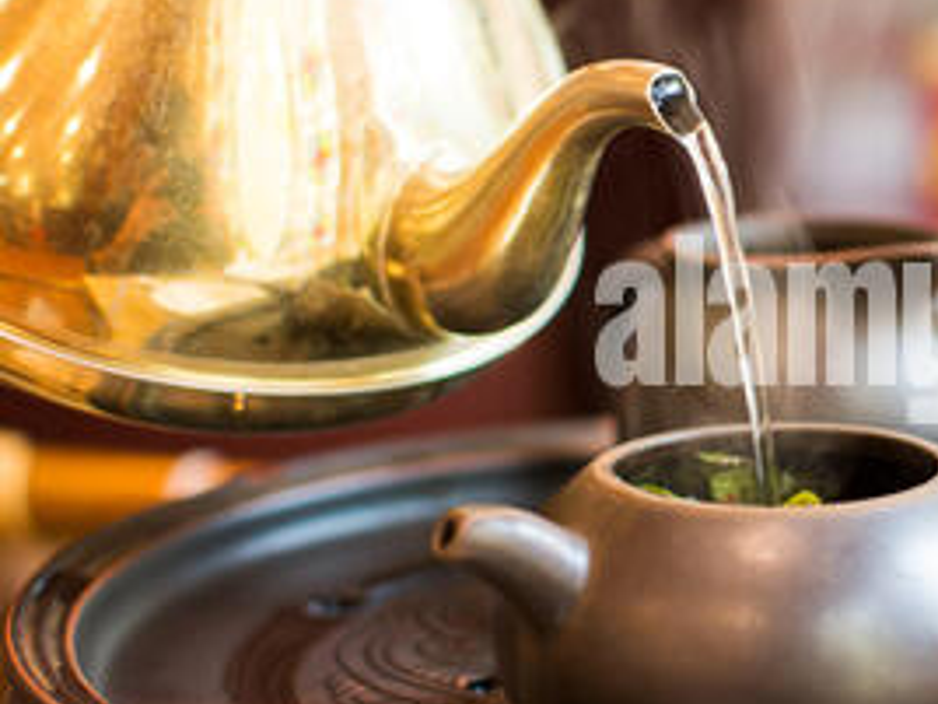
- Looking at the kettle spout at (523, 204), how wide is it?
A. 0.031 metres
B. 0.047 metres
C. 0.020 metres
D. 0.013 metres
- A. 0.031 metres
- Say the depth of the ceramic teapot at (792, 604).
A. 1.532 metres
B. 2.815 metres
C. 0.454 metres
D. 0.834 metres
- C. 0.454 metres
- camera to the kettle spout at (523, 204) distance pls
A. 0.533 metres
B. 0.275 metres
- A. 0.533 metres
